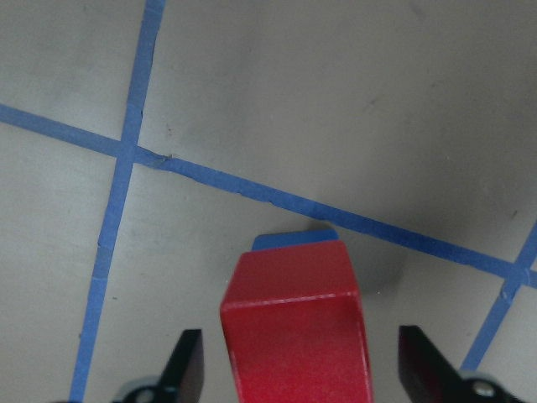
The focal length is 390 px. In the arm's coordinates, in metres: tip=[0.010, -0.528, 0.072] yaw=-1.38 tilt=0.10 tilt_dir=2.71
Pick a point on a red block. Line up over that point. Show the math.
Red block: pixel (291, 315)
Spot straight below the gripper: (299, 343)
Gap right in the image ≈ -0.002 m
Gap up in the image ≈ 0.025 m
Image right, in the arm's axes = (cos(yaw), sin(yaw)) = (cos(-1.38), sin(-1.38)) = (0.190, -0.982)
Image up, in the arm's axes = (-sin(yaw), cos(yaw)) = (0.982, 0.190)
Move = gap right × image right + gap up × image up = -0.002 × (0.190, -0.982) + 0.025 × (0.982, 0.190) = (0.024, 0.007) m
Target = tip + move = (0.010, -0.528) + (0.024, 0.007) = (0.034, -0.521) m
Distance to move = √(0.024² + 0.007²) = 0.025 m
Already lined up (within 0.02 m)? 0.025 ≥ 0.02, so no
